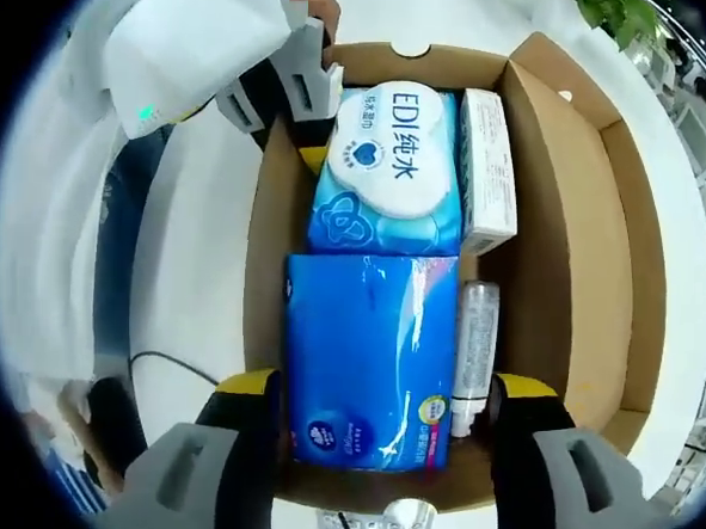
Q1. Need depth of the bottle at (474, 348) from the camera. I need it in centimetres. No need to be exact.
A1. The camera is 14 cm from the bottle at (474, 348).

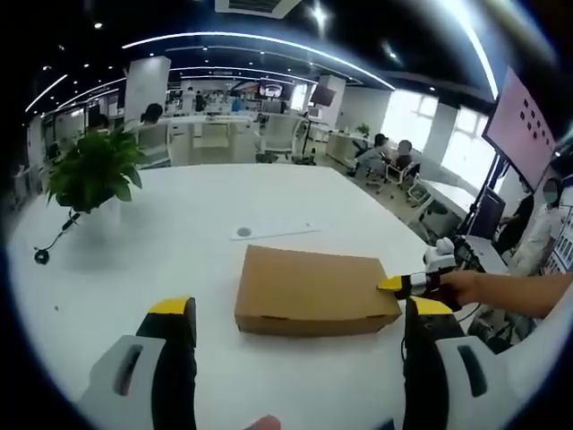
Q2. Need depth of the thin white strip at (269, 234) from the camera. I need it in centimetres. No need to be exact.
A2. The camera is 56 cm from the thin white strip at (269, 234).

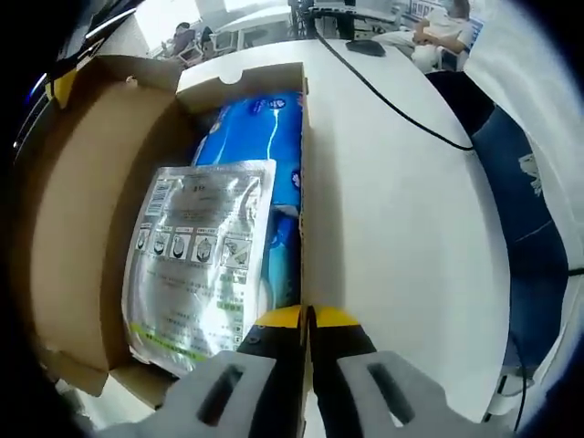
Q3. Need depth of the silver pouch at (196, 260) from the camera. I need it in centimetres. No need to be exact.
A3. The camera is 10 cm from the silver pouch at (196, 260).

